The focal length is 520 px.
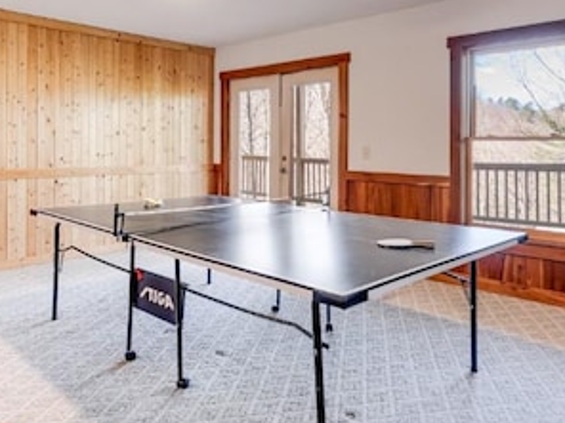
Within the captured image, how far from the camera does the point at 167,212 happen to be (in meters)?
3.39

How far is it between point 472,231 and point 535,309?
1605 mm

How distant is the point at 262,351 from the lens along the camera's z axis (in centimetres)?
315

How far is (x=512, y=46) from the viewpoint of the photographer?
13.4 feet

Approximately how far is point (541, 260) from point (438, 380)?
1859 mm

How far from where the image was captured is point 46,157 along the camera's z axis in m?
5.17

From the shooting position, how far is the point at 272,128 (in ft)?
19.9

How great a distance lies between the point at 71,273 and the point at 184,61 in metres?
2.85

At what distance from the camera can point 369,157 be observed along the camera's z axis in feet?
16.7

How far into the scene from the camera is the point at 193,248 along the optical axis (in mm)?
2287

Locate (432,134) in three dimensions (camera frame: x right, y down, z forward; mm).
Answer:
(1325, -709, 4603)

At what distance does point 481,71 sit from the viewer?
14.2ft

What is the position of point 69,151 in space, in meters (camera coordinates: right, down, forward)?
(-2.19, -0.65, 5.33)

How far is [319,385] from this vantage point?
195 centimetres

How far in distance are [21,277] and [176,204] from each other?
6.12 feet

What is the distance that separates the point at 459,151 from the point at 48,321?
342 centimetres

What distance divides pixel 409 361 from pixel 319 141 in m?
3.09

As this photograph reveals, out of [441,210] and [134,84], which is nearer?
[441,210]

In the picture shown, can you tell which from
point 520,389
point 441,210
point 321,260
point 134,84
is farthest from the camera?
point 134,84

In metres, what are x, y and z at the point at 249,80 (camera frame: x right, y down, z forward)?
(-0.41, -1.61, 6.18)

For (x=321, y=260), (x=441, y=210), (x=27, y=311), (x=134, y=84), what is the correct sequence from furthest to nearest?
(x=134, y=84), (x=441, y=210), (x=27, y=311), (x=321, y=260)

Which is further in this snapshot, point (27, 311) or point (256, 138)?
point (256, 138)

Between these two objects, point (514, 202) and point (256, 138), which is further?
point (256, 138)
